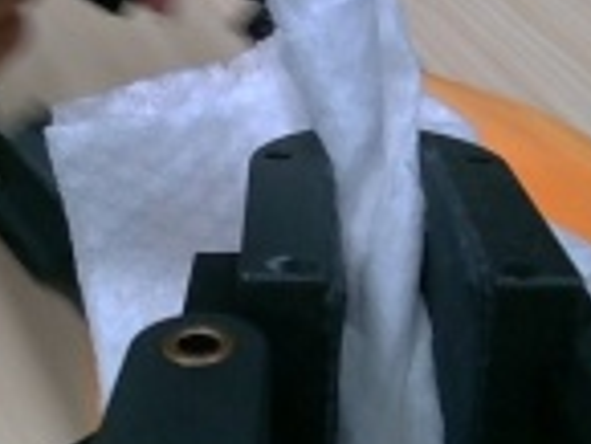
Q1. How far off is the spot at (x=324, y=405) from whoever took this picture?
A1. I'd estimate 7.5 cm.

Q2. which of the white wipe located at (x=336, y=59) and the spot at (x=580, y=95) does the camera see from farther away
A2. The spot at (x=580, y=95) is more distant.

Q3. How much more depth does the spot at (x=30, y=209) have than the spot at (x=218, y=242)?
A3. About 2.8 cm further away.

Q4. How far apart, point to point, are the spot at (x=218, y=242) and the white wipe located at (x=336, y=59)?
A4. It's about 2.8 cm.

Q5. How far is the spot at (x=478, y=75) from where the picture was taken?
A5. The spot at (x=478, y=75) sits about 32.1 cm away.

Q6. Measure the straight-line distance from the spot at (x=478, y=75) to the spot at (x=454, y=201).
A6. That's roughly 24.6 cm.

